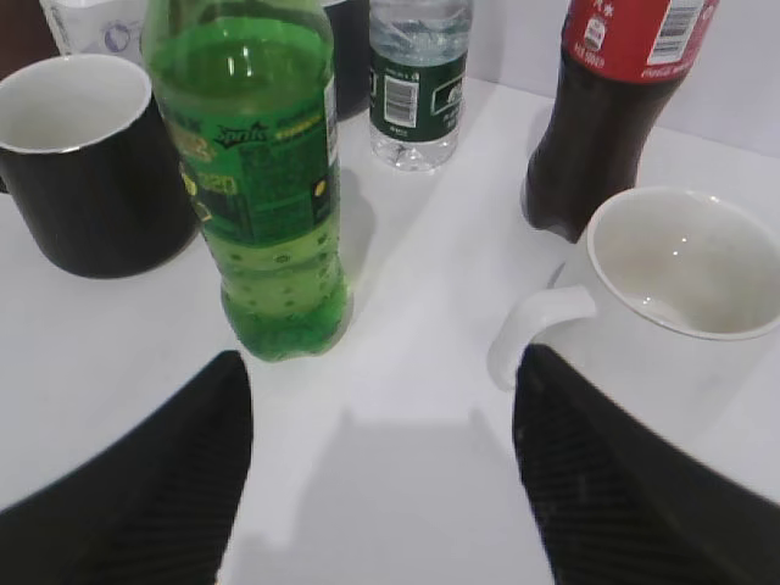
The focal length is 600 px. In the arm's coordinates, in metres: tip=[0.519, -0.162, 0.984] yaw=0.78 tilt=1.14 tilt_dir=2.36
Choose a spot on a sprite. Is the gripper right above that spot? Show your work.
Sprite: at (262, 184)
Spot straight below the gripper: (386, 579)
Gap right in the picture ~ -0.039 m
Gap up in the picture ~ 0.090 m
Picture right, in the arm's axes = (cos(yaw), sin(yaw)) = (cos(0.78), sin(0.78)) = (0.711, 0.703)
Picture up, in the arm's axes = (-sin(yaw), cos(yaw)) = (-0.703, 0.711)
Move = gap right * picture right + gap up * picture up = -0.039 * (0.711, 0.703) + 0.090 * (-0.703, 0.711) = (-0.091, 0.037) m
Target = tip + move = (0.519, -0.162) + (-0.091, 0.037) = (0.428, -0.125) m
Length of the move = sqrt((-0.091)**2 + 0.037**2) = 0.098 m
Lined up (within 0.02 m)? 0.098 >= 0.02, so no
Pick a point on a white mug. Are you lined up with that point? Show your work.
White mug: at (664, 299)
Spot straight below the gripper: (386, 579)
Gap right in the picture ~ 0.130 m
Gap up in the picture ~ 0.109 m
Picture right, in the arm's axes = (cos(yaw), sin(yaw)) = (cos(0.78), sin(0.78)) = (0.711, 0.703)
Picture up, in the arm's axes = (-sin(yaw), cos(yaw)) = (-0.703, 0.711)
Move = gap right * picture right + gap up * picture up = 0.130 * (0.711, 0.703) + 0.109 * (-0.703, 0.711) = (0.016, 0.169) m
Target = tip + move = (0.519, -0.162) + (0.016, 0.169) = (0.535, 0.007) m
Length of the move = sqrt(0.016**2 + 0.169**2) = 0.170 m
Lined up (within 0.02 m)? 0.170 >= 0.02, so no
